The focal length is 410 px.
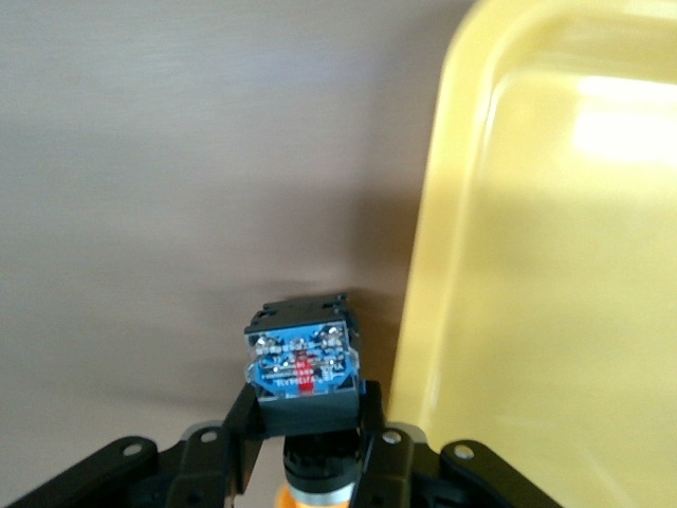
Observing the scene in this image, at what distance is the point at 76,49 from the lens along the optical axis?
0.478 ft

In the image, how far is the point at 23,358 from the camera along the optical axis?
176mm

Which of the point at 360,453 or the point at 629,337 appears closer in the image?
the point at 360,453

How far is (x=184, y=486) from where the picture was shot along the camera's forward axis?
0.09 metres

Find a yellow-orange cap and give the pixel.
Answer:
[309, 499]

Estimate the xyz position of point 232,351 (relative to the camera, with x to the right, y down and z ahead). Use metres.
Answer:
(-0.047, 0.041, 0.175)

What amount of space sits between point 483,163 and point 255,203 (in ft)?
0.29

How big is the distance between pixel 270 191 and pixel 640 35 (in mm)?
134

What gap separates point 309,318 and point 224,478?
55 mm

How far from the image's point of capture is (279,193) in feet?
0.52

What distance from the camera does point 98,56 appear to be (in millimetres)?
146

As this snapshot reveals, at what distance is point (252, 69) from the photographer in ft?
0.48

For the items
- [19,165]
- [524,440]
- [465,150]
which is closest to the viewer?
[465,150]

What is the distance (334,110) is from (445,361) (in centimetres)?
11.1

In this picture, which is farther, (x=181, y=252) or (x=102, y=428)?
(x=102, y=428)

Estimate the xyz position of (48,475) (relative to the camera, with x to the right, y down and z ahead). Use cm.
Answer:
(-13.8, 10.4, 19.2)

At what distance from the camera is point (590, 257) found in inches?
6.35

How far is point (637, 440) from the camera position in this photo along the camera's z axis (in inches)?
7.17
